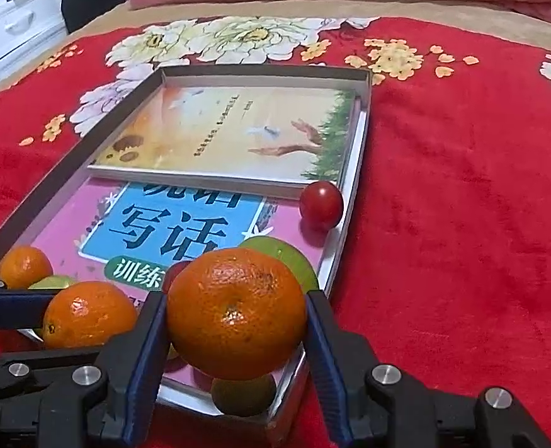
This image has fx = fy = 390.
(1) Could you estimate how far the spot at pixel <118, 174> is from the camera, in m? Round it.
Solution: 0.29 m.
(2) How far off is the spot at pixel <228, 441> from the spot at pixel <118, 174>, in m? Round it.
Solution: 0.22 m.
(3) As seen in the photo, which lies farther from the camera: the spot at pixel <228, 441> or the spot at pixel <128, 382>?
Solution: The spot at pixel <228, 441>.
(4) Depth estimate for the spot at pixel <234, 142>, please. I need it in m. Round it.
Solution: 0.30 m.
